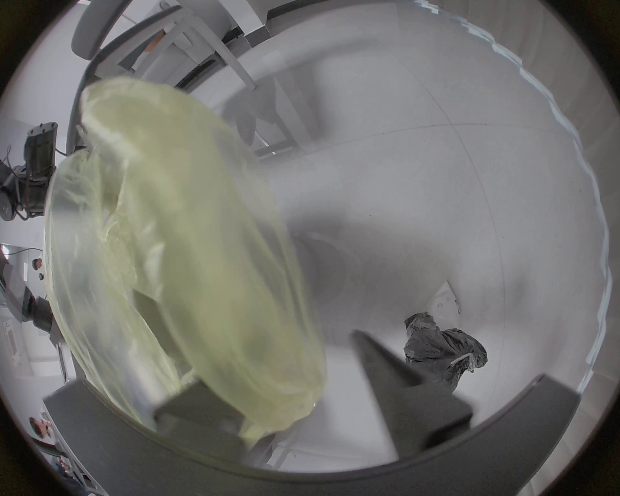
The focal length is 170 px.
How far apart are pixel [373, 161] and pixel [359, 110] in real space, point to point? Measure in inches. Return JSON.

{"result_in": 6.2}

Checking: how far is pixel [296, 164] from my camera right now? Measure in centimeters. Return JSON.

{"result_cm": 36.4}

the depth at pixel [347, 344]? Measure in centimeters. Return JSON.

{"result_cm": 29.1}

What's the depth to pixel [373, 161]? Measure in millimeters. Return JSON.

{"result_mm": 305}

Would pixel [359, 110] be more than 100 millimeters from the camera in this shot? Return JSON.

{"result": true}

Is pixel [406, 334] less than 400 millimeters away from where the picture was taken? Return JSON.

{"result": true}

